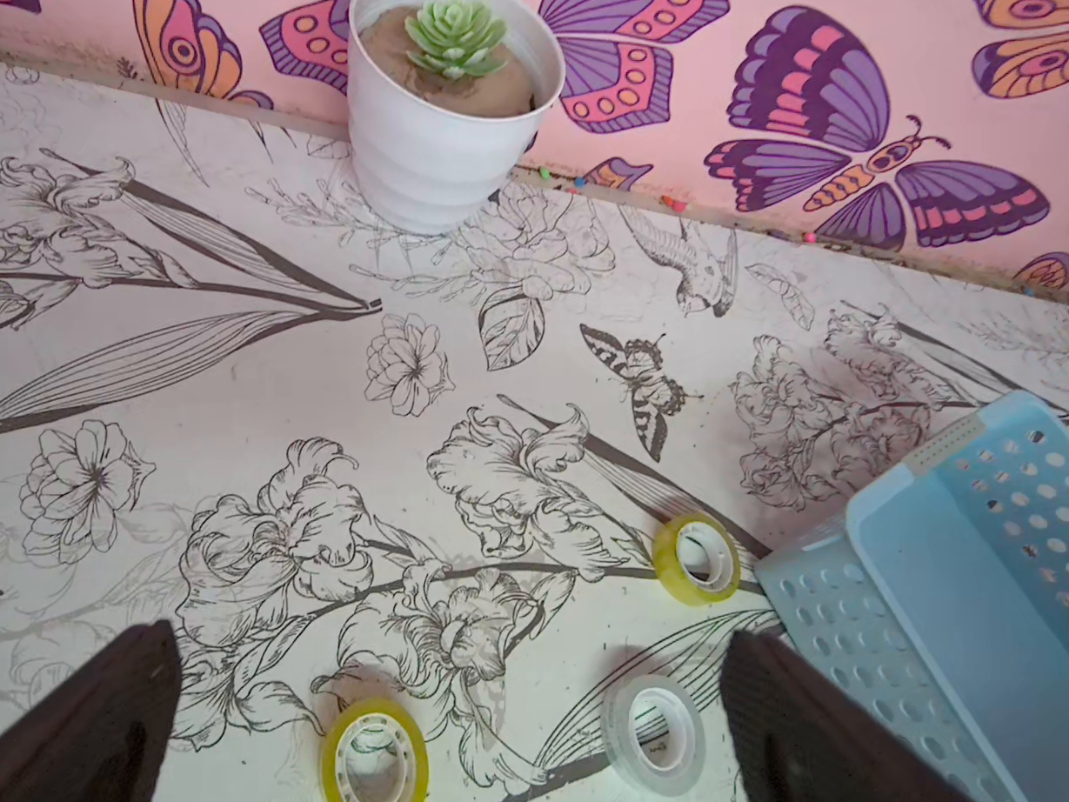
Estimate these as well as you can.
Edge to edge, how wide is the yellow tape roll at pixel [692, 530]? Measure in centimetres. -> About 5.0 cm.
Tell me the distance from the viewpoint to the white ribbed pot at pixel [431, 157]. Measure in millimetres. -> About 332 mm.
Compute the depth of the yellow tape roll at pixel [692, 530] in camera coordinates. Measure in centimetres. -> About 34.6 cm.
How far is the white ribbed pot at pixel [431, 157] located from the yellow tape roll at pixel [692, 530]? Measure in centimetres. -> About 25.5 cm.
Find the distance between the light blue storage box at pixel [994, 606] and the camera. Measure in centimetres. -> About 38.2 cm.
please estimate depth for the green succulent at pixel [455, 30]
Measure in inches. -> About 13.2 in.
